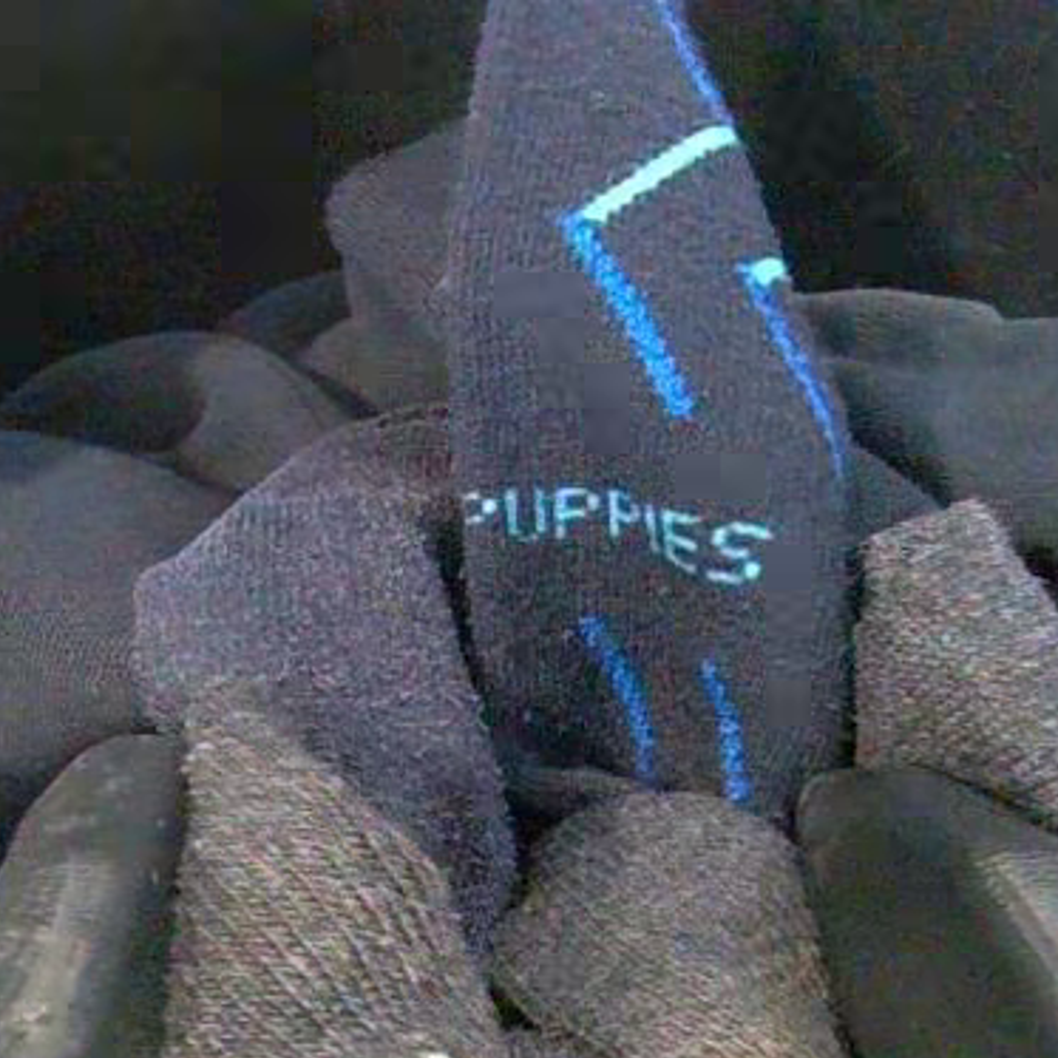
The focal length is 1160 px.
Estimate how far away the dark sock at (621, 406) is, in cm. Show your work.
Actual size ≈ 3.4 cm
Edge pixels: (451, 415), (834, 397)
Apparent size = √((834 − 451)² + (415 − 397)²) = 383 px
Depth = focal length × actual size ÷ apparent size = 1160 × 3.4 ÷ 383 = 10.3 cm
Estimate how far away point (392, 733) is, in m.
0.09
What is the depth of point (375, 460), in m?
0.11
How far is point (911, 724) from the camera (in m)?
0.10
